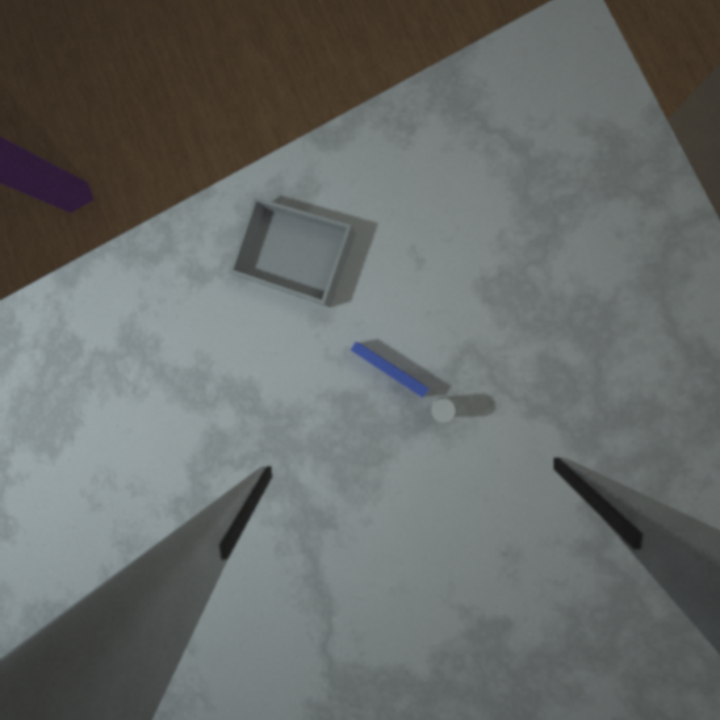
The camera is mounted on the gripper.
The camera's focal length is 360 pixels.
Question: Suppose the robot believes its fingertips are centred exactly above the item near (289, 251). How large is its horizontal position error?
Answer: 16.8 centimeters

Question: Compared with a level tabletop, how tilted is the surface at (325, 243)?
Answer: 0°

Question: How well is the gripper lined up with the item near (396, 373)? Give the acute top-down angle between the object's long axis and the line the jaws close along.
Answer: 35°

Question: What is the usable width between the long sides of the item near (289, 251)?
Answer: 6.0 centimeters

